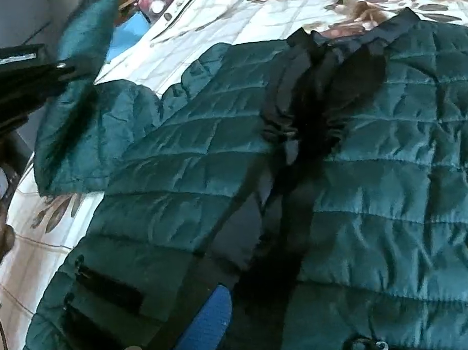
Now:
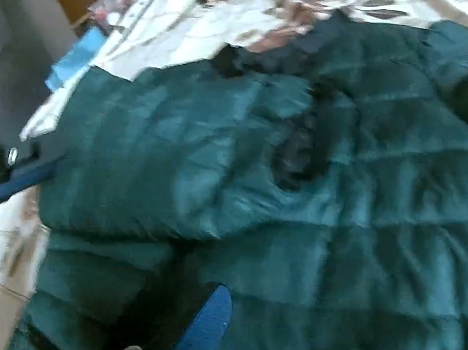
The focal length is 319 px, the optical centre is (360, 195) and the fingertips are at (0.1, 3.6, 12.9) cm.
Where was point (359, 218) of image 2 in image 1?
[454, 162]
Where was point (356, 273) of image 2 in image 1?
[459, 198]
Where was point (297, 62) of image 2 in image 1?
[380, 47]
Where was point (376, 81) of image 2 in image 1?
[451, 66]
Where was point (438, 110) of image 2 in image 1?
out of view
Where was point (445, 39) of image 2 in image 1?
out of view
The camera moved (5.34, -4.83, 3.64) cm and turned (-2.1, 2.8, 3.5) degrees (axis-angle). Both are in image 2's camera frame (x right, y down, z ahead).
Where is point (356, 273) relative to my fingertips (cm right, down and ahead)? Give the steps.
Match in image 1: (459, 198)
Lens distortion: small
With the camera's turn undone = (459, 198) rotated by (2.1, -2.8, -3.5) degrees = (442, 181)
Parallax in y = 181 - 273 = -92 px
Pixels from centre = 181 - 195 = -14 px
Depth = (focal length · move down - pixels from centre · move ahead) / parallax = (319 · (-4.83) - (-14) · 3.64) / (-92) = (-1540.77 - (-50.96)) / (-92) = -1489.81 / (-92) = 16.2 cm
Right of the camera = (x - centre x) · depth / focal length = (356 - 360) · 16.2 / 319 = -0.2 cm
Down from the camera = (y - centre y) · depth / focal length = (273 - 195) · 16.2 / 319 = 4.0 cm
From the fingertips = (right, down, depth) - fingertips = (-0.2, 4.0, 16.2) - (0.1, 3.6, 12.9) = (-0.3, 0.4, 3.3) cm
Would the fingertips close on that exact spot? no
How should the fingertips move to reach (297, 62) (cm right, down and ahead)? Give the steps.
Match in image 1: (380, 47)
Lens distortion: too large to triangulate
Depth ≈ 27.4 cm
Right of the camera ≈ -5.9 cm
Down from the camera ≈ -12.4 cm
From the fingertips = (right, down, depth) - fingertips = (-5.9, -12.4, 27.4) - (0.1, 3.6, 12.9) = (-6.0, -16.0, 14.5) cm
Would the fingertips close on that exact spot? no
